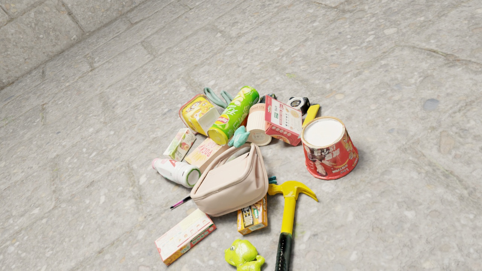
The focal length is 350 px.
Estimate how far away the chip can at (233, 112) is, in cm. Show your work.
Opposite edges: (255, 89), (213, 141)
Actual span across the line of sight ~ 21.3 cm
Span in pixels = sqrt((255 - 213)**2 + (141 - 89)**2) = 67 px
Depth = focal length * actual span / span in pixels = 350 * 21.3 / 67 = 111.3 cm
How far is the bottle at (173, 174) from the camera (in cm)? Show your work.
Opposite edges: (152, 161), (198, 180)
Actual span across the line of sight ~ 15.3 cm
Span in pixels = sqrt((198 - 152)**2 + (180 - 161)**2) = 50 px
Depth = focal length * actual span / span in pixels = 350 * 15.3 / 50 = 107.1 cm
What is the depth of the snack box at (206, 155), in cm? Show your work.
Opposite edges: (200, 170), (227, 144)
Actual span across the line of sight ~ 11.9 cm
Span in pixels = sqrt((227 - 200)**2 + (170 - 144)**2) = 37 px
Depth = focal length * actual span / span in pixels = 350 * 11.9 / 37 = 112.6 cm
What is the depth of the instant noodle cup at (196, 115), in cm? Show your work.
Opposite edges: (182, 105), (207, 136)
Actual span across the line of sight ~ 13.2 cm
Span in pixels = sqrt((207 - 182)**2 + (136 - 105)**2) = 40 px
Depth = focal length * actual span / span in pixels = 350 * 13.2 / 40 = 115.5 cm
